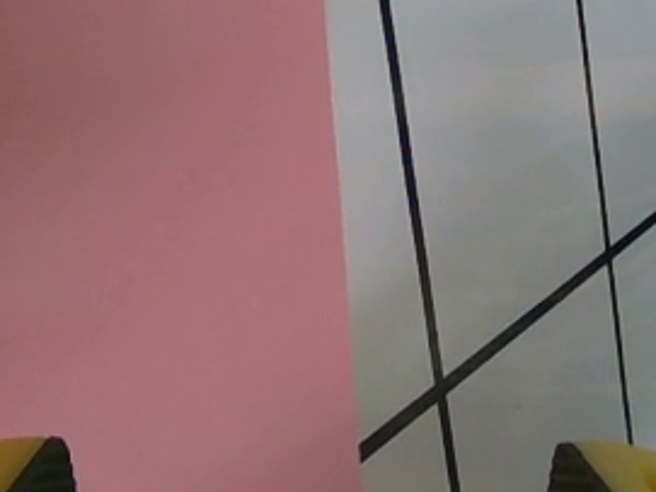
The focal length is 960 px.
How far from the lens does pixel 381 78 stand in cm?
19.8

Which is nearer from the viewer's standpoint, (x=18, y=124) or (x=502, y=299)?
(x=18, y=124)

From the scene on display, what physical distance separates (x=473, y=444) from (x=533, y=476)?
0.035m

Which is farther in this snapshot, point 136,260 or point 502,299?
point 502,299

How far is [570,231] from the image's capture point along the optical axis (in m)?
0.272

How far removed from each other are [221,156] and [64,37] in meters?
0.036

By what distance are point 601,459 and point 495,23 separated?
0.549 ft

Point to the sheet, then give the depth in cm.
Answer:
(13, 250), 13.1 cm

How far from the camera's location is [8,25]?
127 mm

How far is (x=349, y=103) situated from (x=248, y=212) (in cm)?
3.6

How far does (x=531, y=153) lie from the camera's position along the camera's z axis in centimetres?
25.2

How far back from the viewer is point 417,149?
8.24 inches

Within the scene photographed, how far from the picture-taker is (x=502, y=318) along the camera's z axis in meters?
0.241

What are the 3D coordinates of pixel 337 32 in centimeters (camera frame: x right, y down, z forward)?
(0.2, -4.2, 18.5)

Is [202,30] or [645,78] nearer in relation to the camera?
[202,30]

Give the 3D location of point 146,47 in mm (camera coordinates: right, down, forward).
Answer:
(-29, -31, 147)

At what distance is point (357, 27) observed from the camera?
190 mm

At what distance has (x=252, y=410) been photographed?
0.170 metres
